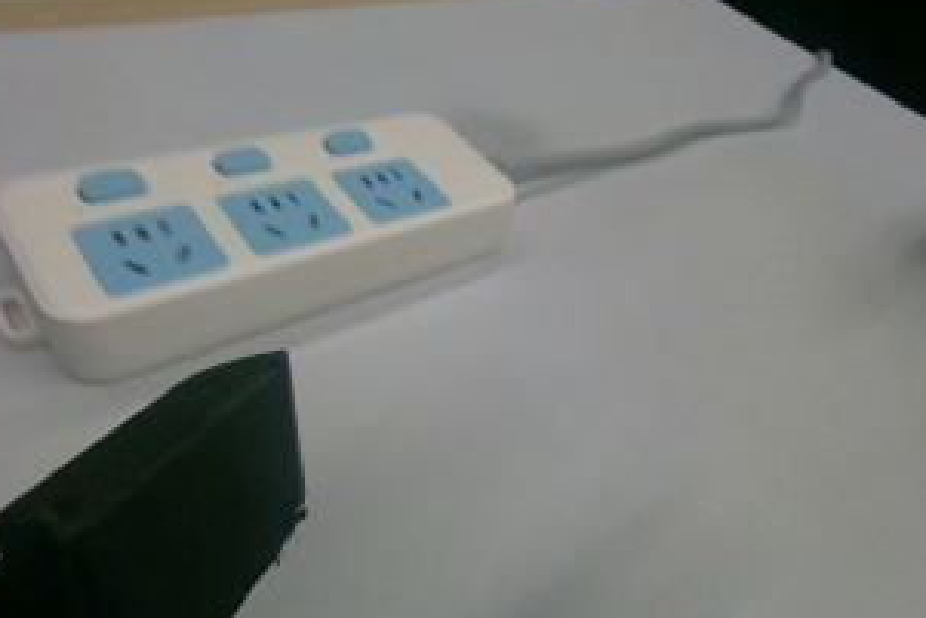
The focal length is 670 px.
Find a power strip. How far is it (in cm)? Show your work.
Pixel: (179, 247)
Edges: (22, 285), (508, 204)
Size in pixels = √((508 - 22)² + (285 - 204)²) = 493 px
True size ≈ 15.7 cm
Distance from the camera = focal length · true size / size in pixels = 670 · 15.7 / 493 = 21.3 cm
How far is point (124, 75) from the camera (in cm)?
30.9
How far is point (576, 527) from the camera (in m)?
0.21
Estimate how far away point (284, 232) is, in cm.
22.0
